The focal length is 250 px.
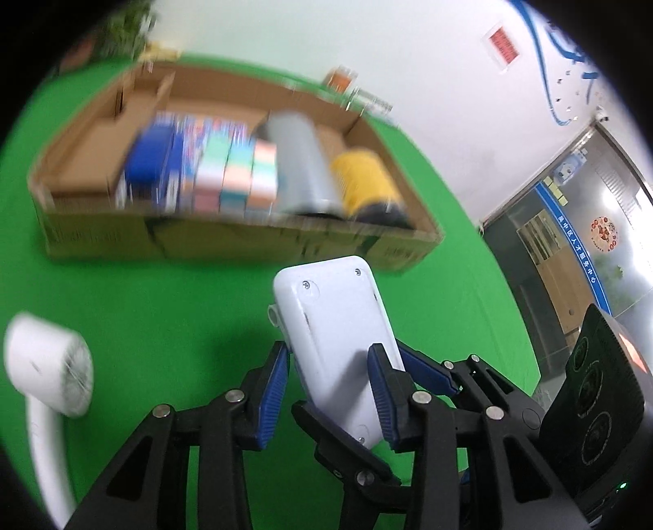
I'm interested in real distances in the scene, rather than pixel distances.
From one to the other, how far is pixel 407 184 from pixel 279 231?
25.4cm

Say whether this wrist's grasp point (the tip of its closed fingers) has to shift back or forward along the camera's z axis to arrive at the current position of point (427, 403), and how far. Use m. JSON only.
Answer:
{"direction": "back", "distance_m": 0.061}

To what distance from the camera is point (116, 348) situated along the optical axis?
0.139 meters

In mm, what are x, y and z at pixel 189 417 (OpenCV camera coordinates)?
(-47, 46, 66)

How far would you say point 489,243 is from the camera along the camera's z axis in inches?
82.16

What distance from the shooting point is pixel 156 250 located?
17.1 cm

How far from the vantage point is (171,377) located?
0.156m

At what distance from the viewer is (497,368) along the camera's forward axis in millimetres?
377

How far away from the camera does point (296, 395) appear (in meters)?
0.198

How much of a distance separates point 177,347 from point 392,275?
28.4 cm

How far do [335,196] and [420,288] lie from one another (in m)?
0.217

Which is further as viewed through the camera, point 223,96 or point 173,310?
point 223,96

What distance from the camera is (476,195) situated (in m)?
1.677

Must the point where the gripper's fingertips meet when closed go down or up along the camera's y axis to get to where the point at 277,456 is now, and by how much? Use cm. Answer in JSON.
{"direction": "down", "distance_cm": 10.9}

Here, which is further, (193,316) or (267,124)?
(267,124)

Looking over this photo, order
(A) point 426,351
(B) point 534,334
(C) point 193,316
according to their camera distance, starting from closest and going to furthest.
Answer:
(C) point 193,316 < (A) point 426,351 < (B) point 534,334

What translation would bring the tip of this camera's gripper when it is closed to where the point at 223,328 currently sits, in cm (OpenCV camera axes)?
(-8.8, 0.6, 6.7)

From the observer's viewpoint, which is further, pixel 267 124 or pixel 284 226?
pixel 267 124

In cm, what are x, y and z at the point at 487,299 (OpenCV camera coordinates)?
(36.1, 4.1, 48.0)

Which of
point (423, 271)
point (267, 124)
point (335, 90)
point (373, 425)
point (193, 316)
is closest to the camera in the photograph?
point (373, 425)

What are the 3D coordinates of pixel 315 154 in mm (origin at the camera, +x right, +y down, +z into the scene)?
(-13, -135, 243)

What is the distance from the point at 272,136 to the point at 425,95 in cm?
108.1

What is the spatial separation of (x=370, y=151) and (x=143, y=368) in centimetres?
47.2

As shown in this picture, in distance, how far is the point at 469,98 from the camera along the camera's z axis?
34.48 inches

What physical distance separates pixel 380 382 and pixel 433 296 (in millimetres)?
326

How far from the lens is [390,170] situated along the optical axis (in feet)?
1.252

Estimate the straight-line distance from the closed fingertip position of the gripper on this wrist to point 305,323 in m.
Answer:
0.024
